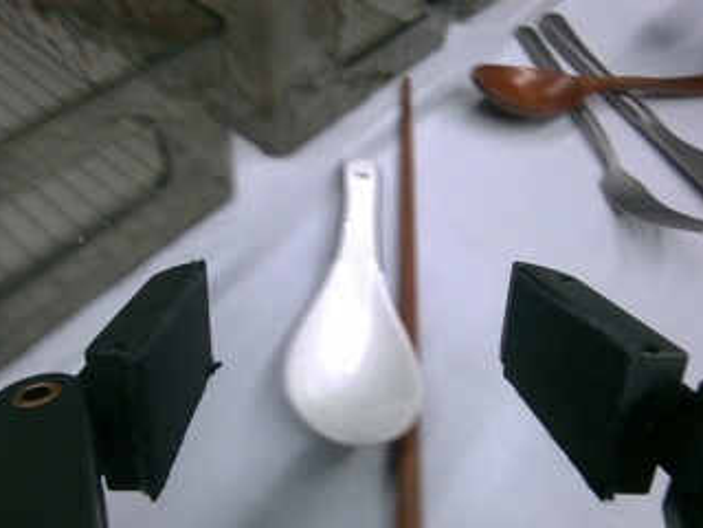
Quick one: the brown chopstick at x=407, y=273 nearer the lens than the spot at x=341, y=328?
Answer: No.
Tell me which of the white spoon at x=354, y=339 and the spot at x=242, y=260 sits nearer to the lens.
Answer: The white spoon at x=354, y=339.
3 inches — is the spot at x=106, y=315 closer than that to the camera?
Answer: No.
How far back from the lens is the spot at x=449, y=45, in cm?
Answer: About 29.5 centimeters.
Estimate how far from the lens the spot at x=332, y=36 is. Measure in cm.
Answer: About 19.5 centimeters.
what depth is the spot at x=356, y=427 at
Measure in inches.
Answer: About 5.4 inches.
